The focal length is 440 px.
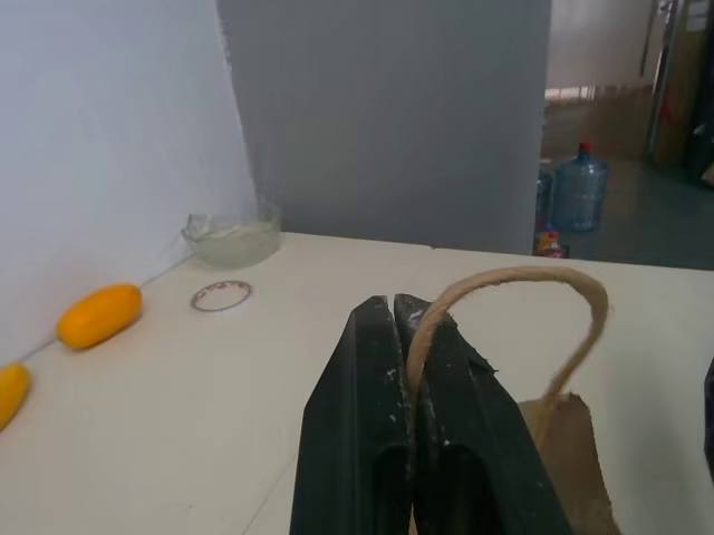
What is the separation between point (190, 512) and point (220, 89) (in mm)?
636

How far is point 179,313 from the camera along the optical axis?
562mm

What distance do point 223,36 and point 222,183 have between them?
0.788 ft

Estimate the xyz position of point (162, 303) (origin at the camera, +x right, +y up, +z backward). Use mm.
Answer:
(-262, -47, -590)

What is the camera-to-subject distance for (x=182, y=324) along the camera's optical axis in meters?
0.538

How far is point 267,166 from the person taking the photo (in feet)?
2.614

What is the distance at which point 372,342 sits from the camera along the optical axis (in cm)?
7.1

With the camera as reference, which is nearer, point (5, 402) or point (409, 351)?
point (409, 351)

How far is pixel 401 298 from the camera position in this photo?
8.7 centimetres

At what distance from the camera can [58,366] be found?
49.1cm

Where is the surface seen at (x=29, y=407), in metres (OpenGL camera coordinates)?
(-0.329, -0.139, -0.436)

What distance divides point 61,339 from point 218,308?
0.581 ft

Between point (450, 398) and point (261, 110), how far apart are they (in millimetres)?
773

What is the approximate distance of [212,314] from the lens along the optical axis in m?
0.551

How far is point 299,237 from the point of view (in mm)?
754

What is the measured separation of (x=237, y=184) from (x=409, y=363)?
768mm

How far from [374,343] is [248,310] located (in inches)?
19.82

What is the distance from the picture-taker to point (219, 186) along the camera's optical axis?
747mm

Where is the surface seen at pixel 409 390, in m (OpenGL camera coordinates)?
(0.008, -0.018, -0.065)
